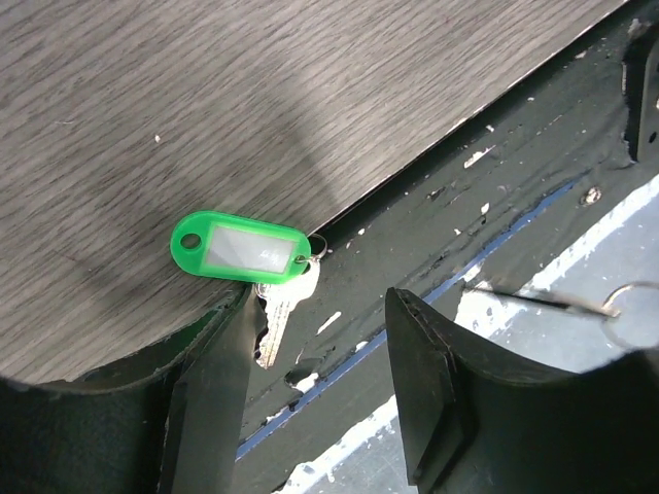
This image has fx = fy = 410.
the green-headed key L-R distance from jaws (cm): 3.3 to the left
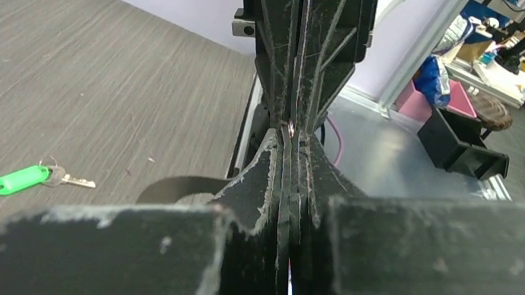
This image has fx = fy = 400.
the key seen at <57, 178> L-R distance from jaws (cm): 25.4 to the left
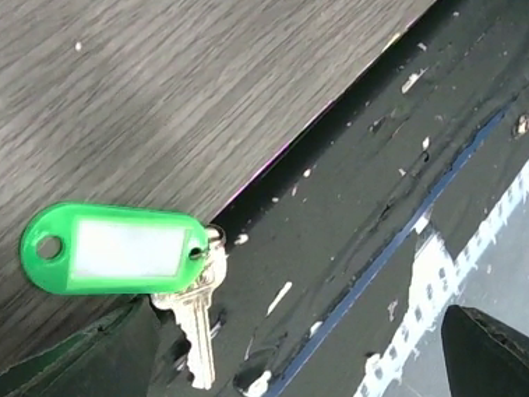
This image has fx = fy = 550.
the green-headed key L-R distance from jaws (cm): 5.0 to the left
